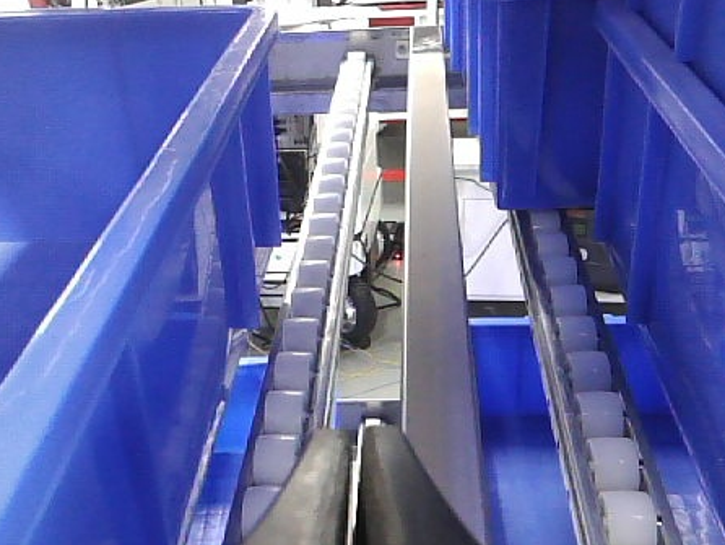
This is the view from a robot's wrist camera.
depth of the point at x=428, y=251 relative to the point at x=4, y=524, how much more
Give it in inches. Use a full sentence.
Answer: Along the optical axis, the point at x=428, y=251 is offset behind the point at x=4, y=524 by 15.1 inches.
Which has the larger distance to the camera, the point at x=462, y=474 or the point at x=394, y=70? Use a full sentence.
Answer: Out of the point at x=462, y=474 and the point at x=394, y=70, the one further from the camera is the point at x=394, y=70.
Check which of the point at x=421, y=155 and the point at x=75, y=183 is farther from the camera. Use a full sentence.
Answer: Given the point at x=421, y=155 and the point at x=75, y=183, the farther one from the lens is the point at x=421, y=155.
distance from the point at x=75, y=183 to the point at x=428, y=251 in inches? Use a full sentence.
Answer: The distance from the point at x=75, y=183 to the point at x=428, y=251 is 10.3 inches.
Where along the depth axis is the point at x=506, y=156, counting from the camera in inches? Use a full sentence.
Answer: From the viewpoint of this photo, the point at x=506, y=156 is 23.4 inches away.
